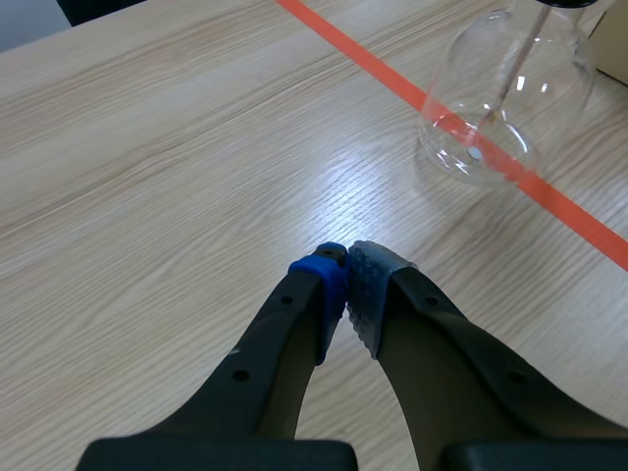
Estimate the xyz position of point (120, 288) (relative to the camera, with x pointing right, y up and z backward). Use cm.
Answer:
(-12.3, -2.8, -24.0)

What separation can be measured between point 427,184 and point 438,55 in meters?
0.154

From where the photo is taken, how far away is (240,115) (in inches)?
12.41

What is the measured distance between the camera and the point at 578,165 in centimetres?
28.3

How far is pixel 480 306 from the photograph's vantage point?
0.229 m

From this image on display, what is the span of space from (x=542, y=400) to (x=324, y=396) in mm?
159

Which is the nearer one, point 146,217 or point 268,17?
point 146,217

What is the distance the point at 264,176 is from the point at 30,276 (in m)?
0.166

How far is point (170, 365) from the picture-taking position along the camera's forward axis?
0.708 ft

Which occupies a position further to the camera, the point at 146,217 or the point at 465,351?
the point at 146,217

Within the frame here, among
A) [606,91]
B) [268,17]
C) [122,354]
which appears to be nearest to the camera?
[122,354]

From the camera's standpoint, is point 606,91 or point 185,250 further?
point 606,91

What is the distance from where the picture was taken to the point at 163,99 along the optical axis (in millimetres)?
328

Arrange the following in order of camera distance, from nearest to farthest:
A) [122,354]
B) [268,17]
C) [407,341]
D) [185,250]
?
[407,341] → [122,354] → [185,250] → [268,17]

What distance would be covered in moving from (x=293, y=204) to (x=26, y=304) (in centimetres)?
17.9

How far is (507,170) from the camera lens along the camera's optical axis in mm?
256

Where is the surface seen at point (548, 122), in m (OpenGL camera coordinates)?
(0.137, 0.073, -0.227)

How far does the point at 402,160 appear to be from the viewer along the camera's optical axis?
0.288 m

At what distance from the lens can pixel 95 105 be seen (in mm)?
326

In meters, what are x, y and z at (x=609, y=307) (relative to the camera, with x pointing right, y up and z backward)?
(0.174, -0.038, -0.227)

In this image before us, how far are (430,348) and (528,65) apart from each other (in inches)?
7.64

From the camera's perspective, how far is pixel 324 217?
0.263 m

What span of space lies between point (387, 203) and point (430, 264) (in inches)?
2.08
